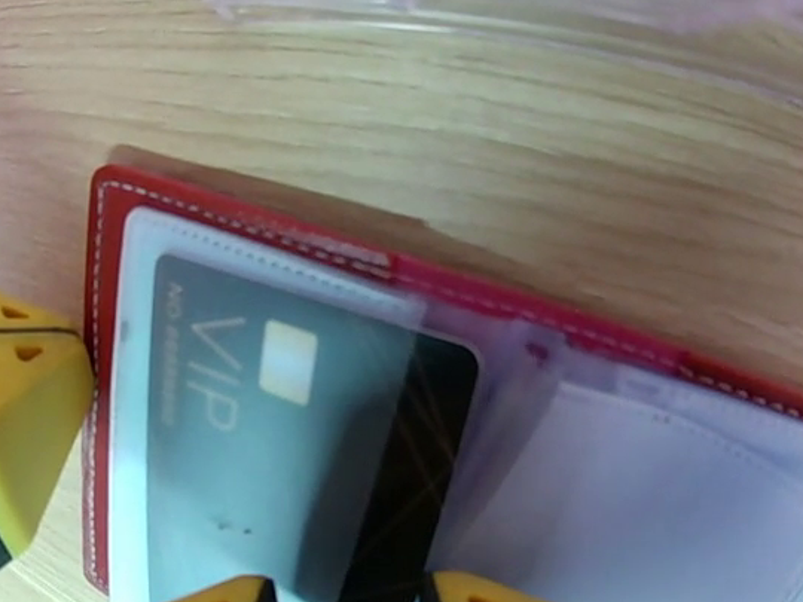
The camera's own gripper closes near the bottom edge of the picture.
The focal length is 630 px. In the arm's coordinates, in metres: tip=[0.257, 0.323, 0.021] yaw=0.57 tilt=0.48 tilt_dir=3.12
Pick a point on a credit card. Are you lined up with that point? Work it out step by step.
Credit card: pixel (283, 446)
Where the gripper would land: (362, 587)
Gap right in the picture ≈ -0.015 m
Gap up in the picture ≈ 0.023 m
Picture right, in the arm's axes = (cos(yaw), sin(yaw)) = (cos(0.57), sin(0.57)) = (0.842, 0.540)
Picture up, in the arm's axes = (-sin(yaw), cos(yaw)) = (-0.540, 0.842)
Move = gap right × picture right + gap up × picture up = -0.015 × (0.842, 0.540) + 0.023 × (-0.540, 0.842) = (-0.025, 0.011) m
Target = tip + move = (0.257, 0.323) + (-0.025, 0.011) = (0.232, 0.334) m
Length of the move = √((-0.025)² + 0.011²) = 0.027 m
Lined up (within 0.02 m)? 0.027 ≥ 0.02, so no
